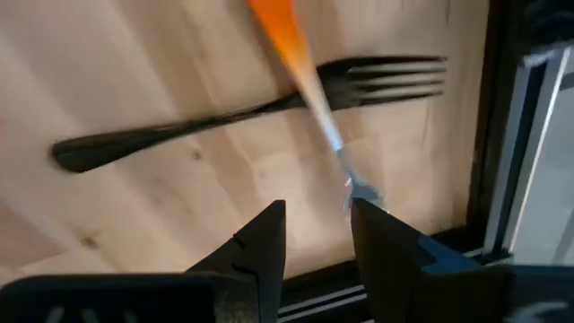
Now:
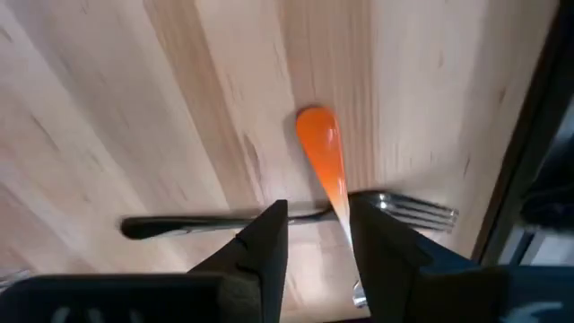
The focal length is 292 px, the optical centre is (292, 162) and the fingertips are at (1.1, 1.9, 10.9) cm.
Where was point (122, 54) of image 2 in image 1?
out of view
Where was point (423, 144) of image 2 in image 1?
out of view
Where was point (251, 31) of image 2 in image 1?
out of view
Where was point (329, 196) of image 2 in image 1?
[296, 75]
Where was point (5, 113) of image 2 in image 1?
out of view
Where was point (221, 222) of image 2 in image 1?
[170, 136]
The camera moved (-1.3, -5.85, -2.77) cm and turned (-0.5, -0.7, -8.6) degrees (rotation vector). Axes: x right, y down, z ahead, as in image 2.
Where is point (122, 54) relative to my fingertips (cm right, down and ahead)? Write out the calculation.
In image 1: out of view, so can't triangulate
Depth by eye ≈ 11.1 cm
Right of the camera = (x - centre x) * depth / focal length = (122 - 292) * 11.1 / 292 = -6.5 cm
Down from the camera = (y - centre y) * depth / focal length = (54 - 162) * 11.1 / 292 = -4.1 cm
Offset = (right, down, depth) - fingertips = (-6.5, -4.1, 11.1) - (1.1, 1.9, 10.9) = (-7.6, -6.0, 0.2) cm
Is that point where the fingertips would close? no
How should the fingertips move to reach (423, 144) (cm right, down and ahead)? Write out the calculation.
In image 1: out of view, so can't triangulate
Depth by eye ≈ 14.3 cm
Right of the camera = (x - centre x) * depth / focal length = (423 - 292) * 14.3 / 292 = 6.4 cm
Down from the camera = (y - centre y) * depth / focal length = (144 - 162) * 14.3 / 292 = -0.9 cm
Offset = (right, down, depth) - fingertips = (6.4, -0.9, 14.3) - (1.1, 1.9, 10.9) = (5.3, -2.8, 3.4) cm
Is that point where the fingertips would close? no
